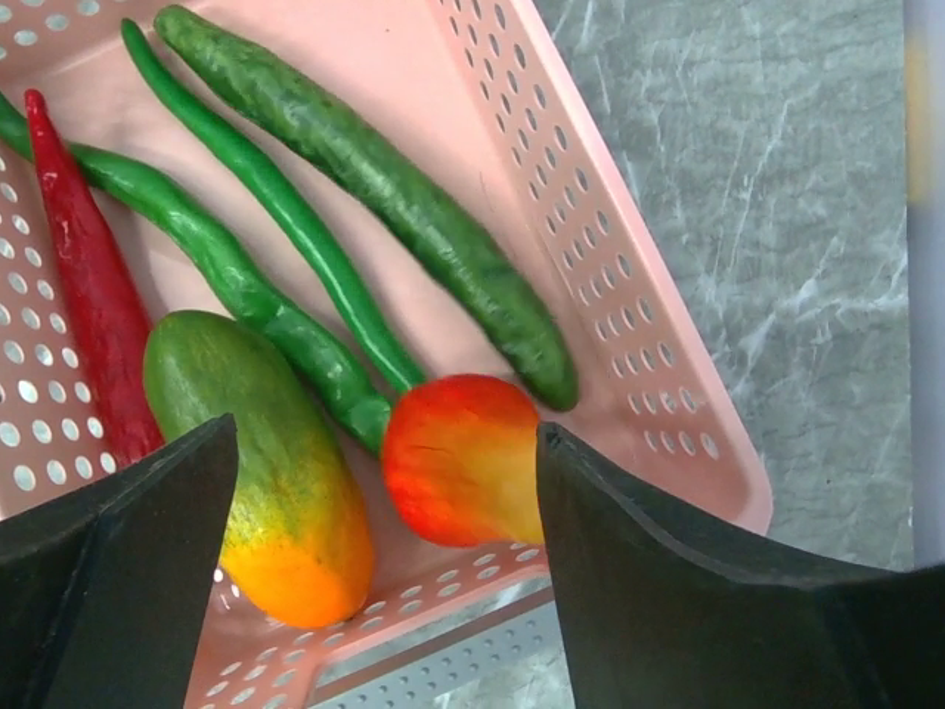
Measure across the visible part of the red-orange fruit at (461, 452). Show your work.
Real size ≈ 5.3 cm
Opposite edges: (458, 376), (465, 547)
Size in pixels = √((465 − 458)² + (547 − 376)²) = 171 px
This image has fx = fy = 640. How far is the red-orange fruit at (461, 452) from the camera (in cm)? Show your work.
Depth = focal length × real size / size in pixels = 640 × 5.3 / 171 = 19.8 cm
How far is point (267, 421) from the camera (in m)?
0.207
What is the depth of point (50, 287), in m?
0.257
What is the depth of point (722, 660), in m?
0.060
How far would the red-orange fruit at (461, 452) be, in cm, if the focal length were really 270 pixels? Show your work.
Depth = focal length × real size / size in pixels = 270 × 5.3 / 171 = 8.4 cm
